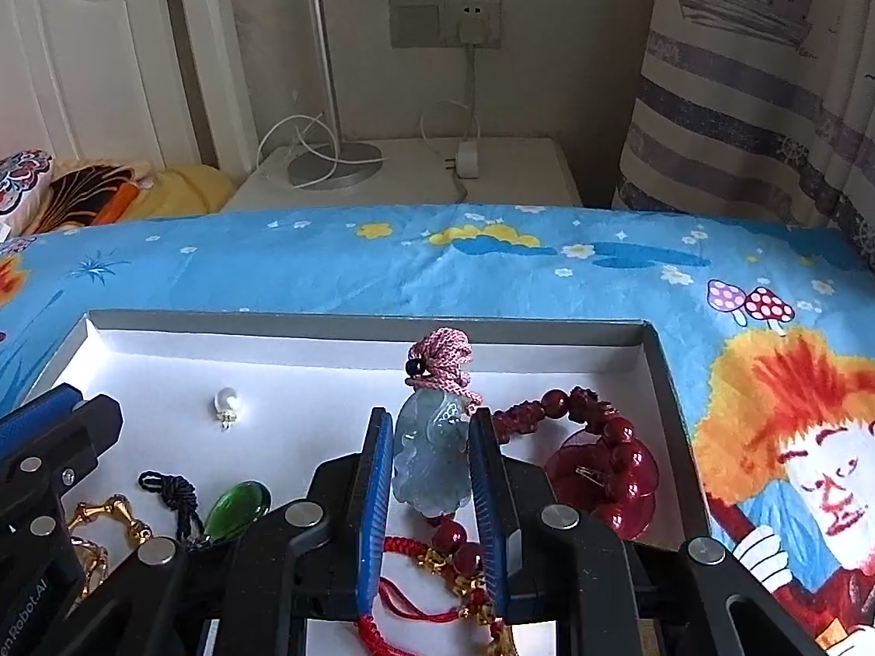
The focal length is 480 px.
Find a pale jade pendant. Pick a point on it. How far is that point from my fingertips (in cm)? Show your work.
Where the fingertips would meet: pixel (430, 440), depth ≈ 12.9 cm
Pale jade pendant: pixel (430, 437), depth ≈ 12.3 cm
Forward = object depth − fingertip depth = 12.3 − 12.9 = -0.6 cm
Right of the fingertips ≈ 0.0 cm
Down from the fingertips ≈ -0.2 cm
Straight-line distance = √(forward² + right² + down²) = √((-0.6)² + 0.0² + (-0.2)²) = 0.6 cm
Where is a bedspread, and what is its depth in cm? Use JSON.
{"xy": [801, 406], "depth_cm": 18.4}
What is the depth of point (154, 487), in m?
0.171
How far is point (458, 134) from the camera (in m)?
0.791
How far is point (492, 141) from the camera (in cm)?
75.9
